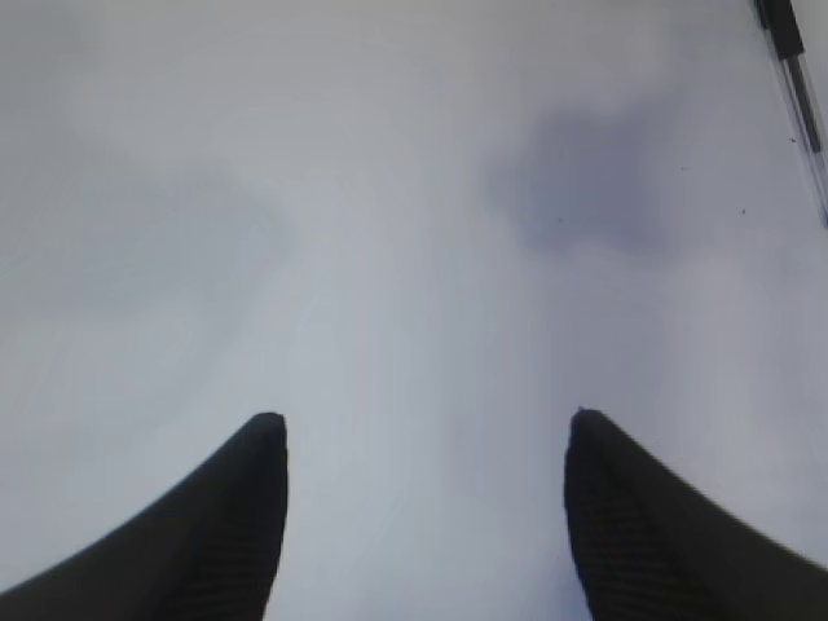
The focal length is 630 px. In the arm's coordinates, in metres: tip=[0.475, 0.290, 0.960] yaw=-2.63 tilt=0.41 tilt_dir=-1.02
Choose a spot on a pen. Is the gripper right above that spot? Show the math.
Pen: pixel (806, 115)
Going straight down, the gripper lands at: (426, 373)
Offset right in the picture ≈ 0.175 m
Offset up in the picture ≈ 0.122 m
Picture right, in the arm's axes = (cos(yaw), sin(yaw)) = (cos(-2.63), sin(-2.63)) = (-0.872, -0.490)
Picture up, in the arm's axes = (-sin(yaw), cos(yaw)) = (0.490, -0.872)
Move = offset right * picture right + offset up * picture up = 0.175 * (-0.872, -0.490) + 0.122 * (0.490, -0.872) = (-0.093, -0.192) m
New position = tip + move = (0.475, 0.290) + (-0.093, -0.192) = (0.382, 0.098) m
Distance to move = sqrt((-0.093)^2 + (-0.192)^2) = 0.213 m
Lined up (within 0.02 m)? 0.213 >= 0.02, so no
